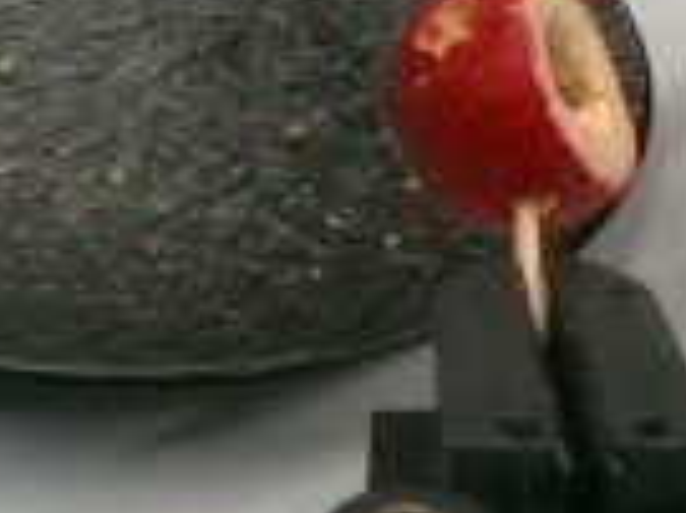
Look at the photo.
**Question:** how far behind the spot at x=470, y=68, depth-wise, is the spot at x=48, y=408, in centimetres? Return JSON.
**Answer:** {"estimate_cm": 8.3}

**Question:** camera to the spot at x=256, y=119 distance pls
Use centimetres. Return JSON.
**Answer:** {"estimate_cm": 23.8}

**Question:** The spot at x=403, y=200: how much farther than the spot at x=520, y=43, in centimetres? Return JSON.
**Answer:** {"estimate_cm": 11.4}

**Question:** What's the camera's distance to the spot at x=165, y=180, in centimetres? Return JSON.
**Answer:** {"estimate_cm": 22.0}

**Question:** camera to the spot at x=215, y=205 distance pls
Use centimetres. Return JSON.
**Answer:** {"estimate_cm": 21.5}

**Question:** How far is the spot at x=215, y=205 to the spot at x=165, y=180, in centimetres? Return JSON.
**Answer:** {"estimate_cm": 1.3}

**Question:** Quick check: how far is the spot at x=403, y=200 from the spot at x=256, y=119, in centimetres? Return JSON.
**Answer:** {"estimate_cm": 4.0}

